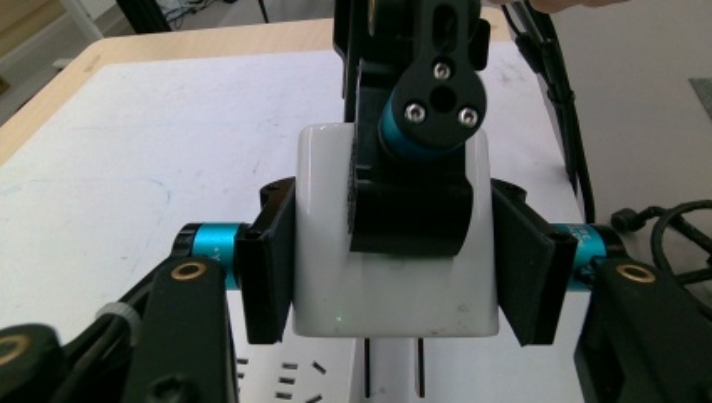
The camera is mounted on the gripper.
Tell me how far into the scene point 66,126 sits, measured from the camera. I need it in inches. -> 15 in.
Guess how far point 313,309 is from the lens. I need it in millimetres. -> 87 mm.
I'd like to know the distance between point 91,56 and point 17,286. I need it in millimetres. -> 362 mm.
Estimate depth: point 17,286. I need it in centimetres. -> 26 cm.
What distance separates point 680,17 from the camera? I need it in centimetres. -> 158 cm.
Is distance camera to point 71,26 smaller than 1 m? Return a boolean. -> False
